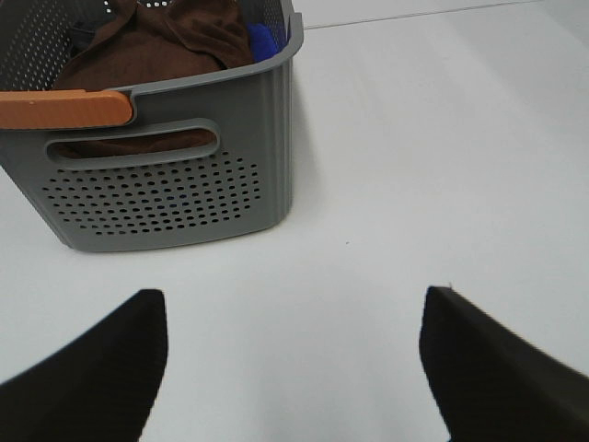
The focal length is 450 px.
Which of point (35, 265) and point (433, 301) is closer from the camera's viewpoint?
point (433, 301)

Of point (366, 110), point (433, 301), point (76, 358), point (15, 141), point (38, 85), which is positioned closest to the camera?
point (76, 358)

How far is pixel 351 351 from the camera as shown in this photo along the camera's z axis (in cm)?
36.7

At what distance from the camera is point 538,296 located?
0.394 metres

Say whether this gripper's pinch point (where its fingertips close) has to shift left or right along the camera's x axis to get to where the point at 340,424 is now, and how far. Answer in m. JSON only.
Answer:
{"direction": "right", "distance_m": 0.035}

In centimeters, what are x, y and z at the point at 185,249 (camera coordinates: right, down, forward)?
(-10.3, 4.6, 43.6)

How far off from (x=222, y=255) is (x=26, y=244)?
193 millimetres

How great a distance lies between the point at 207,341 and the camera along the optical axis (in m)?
0.376

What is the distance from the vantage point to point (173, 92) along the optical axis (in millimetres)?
291

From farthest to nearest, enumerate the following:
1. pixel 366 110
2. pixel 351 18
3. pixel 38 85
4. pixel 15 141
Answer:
1. pixel 351 18
2. pixel 366 110
3. pixel 38 85
4. pixel 15 141

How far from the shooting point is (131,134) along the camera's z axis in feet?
1.014

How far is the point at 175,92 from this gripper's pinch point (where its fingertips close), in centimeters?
21.2

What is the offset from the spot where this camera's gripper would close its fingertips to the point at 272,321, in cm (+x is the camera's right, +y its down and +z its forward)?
(-1.7, 7.1, 26.5)

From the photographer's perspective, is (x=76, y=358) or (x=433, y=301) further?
(x=433, y=301)

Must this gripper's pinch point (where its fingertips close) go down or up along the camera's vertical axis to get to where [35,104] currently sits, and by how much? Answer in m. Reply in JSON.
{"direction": "up", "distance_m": 0.091}

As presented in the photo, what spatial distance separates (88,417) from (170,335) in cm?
31.9

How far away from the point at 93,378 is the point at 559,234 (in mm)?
459

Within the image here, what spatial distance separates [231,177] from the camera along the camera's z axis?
0.371 m

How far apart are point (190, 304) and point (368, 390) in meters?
0.165

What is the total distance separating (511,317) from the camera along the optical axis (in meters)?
0.382

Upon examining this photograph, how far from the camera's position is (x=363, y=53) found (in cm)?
65.3

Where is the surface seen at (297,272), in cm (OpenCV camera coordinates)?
(0.5, 6.5, 41.6)

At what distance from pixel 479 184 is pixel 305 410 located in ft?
0.958

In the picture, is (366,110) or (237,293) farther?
(366,110)

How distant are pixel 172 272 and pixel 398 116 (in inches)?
12.82

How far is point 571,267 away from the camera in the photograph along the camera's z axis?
16.19 inches

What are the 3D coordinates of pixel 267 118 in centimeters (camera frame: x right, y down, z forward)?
(-1.9, -6.1, 33.4)
